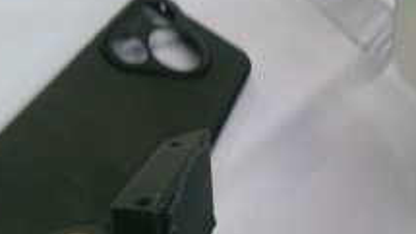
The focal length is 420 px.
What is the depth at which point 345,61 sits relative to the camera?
0.315 m

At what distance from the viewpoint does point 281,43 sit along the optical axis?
0.975ft

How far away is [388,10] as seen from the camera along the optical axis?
15.04 inches

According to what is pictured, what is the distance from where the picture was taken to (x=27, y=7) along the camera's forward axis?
0.773 feet

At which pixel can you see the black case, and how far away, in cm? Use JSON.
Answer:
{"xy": [80, 145], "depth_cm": 18.8}

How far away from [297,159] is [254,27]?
4.04 inches

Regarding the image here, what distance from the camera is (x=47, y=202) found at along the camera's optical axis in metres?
0.171

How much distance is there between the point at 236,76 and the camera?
24.7 centimetres

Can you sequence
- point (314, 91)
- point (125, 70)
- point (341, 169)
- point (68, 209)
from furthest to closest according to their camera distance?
point (314, 91), point (341, 169), point (125, 70), point (68, 209)

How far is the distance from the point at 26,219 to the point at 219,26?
169 millimetres

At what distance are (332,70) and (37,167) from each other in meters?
0.206

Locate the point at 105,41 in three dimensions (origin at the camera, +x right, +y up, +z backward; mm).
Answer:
(-49, 36, -224)

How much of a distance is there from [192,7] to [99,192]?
149 mm

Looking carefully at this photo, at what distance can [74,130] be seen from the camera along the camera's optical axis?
192mm

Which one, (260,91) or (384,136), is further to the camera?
(384,136)

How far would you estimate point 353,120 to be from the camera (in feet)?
0.915

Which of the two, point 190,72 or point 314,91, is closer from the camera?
point 190,72

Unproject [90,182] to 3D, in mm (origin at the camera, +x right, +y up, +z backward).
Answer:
(-47, -27, -180)
